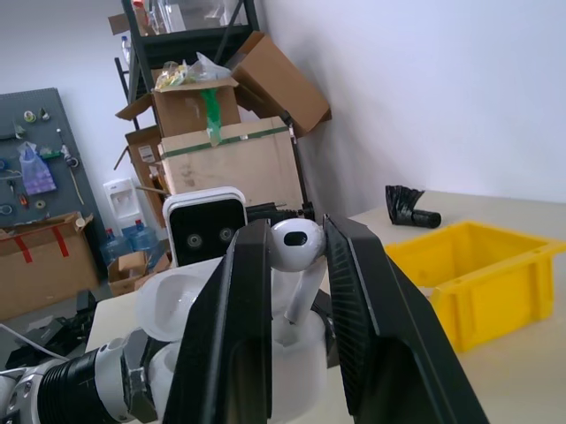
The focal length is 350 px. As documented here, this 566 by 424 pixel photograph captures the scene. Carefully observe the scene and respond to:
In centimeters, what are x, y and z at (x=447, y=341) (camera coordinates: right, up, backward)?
(3.0, -2.3, -6.0)

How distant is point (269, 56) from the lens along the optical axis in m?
1.101

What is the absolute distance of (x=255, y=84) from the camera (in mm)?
1103

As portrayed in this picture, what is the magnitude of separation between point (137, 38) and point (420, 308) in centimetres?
137.9

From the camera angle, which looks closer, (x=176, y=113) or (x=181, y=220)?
(x=181, y=220)

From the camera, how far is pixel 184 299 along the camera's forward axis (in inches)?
4.52

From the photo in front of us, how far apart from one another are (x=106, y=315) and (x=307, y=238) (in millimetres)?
668

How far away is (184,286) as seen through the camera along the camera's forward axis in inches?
4.62

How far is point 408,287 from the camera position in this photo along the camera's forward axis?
67mm

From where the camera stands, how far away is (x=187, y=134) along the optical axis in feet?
3.455

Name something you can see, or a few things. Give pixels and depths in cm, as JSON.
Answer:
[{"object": "earbuds", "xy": [295, 243], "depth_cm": 9.7}, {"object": "open case", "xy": [292, 349], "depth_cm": 10.4}]

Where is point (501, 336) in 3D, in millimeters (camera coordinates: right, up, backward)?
(221, -124, -338)

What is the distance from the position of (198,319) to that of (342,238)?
0.036 metres

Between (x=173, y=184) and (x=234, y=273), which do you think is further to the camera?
(x=173, y=184)

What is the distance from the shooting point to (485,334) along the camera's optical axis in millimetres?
332

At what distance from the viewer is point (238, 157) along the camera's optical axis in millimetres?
1117

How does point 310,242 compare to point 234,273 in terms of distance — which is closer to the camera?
point 234,273
